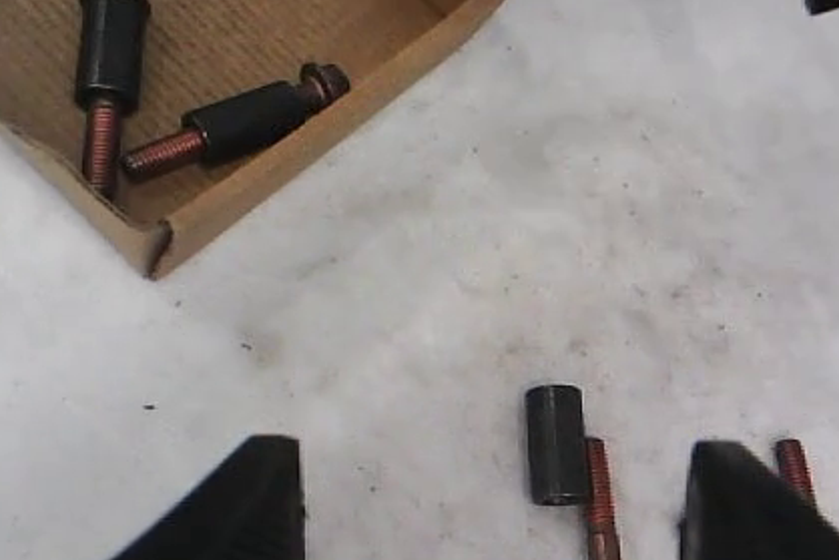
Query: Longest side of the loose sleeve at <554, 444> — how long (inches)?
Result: About 1.4 in
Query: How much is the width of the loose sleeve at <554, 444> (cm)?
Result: About 1.8 cm
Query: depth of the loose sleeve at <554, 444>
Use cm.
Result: About 29.5 cm
